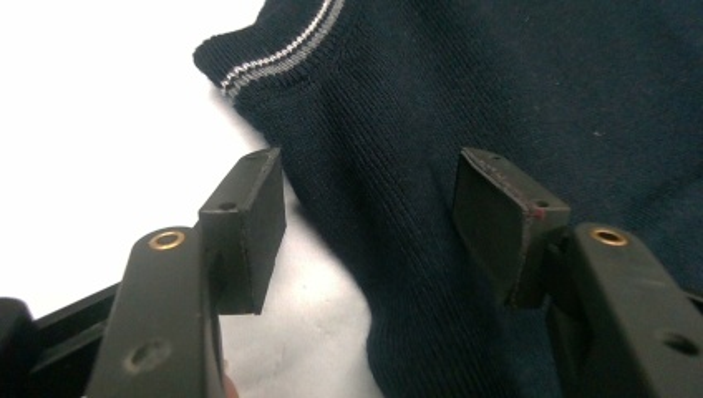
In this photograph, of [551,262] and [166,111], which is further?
[166,111]

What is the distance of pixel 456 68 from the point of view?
13.3 cm

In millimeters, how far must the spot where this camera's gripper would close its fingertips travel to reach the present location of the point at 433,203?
21

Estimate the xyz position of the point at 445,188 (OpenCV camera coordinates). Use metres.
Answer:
(0.029, -0.004, 0.113)

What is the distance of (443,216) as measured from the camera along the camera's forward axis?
0.11 metres

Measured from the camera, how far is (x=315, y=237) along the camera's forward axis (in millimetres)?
119

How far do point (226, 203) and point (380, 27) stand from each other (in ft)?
0.30

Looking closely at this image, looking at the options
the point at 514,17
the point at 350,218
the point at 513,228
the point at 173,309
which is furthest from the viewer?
the point at 514,17

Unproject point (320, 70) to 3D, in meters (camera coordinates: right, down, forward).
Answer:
(-0.011, -0.044, 0.123)

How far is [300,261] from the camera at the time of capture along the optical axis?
4.61 inches

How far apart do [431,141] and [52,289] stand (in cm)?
12.8

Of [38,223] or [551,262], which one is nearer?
[551,262]

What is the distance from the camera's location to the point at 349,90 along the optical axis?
12.0 cm

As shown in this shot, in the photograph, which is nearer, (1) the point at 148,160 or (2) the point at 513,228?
(2) the point at 513,228

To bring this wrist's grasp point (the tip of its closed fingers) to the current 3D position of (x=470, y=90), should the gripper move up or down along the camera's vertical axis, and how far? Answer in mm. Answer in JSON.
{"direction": "up", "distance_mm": 35}

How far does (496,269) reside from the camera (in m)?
0.09

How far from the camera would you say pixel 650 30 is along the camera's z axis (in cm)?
16.9

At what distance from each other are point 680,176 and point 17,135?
9.62 inches

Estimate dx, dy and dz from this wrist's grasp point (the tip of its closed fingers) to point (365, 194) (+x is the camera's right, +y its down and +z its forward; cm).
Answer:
(-0.1, 0.3, 0.1)

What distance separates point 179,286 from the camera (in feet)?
0.20

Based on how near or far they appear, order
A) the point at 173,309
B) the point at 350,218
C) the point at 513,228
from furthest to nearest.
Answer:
the point at 350,218
the point at 513,228
the point at 173,309

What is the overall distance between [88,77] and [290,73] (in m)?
0.08

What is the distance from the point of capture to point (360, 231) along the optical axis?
11.1 centimetres

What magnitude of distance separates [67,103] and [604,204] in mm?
195

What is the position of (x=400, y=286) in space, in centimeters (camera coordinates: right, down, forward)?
(1.4, 2.5, 10.4)

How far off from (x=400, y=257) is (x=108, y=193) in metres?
0.10

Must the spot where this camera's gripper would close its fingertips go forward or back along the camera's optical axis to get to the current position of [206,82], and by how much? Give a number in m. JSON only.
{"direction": "forward", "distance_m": 0.030}
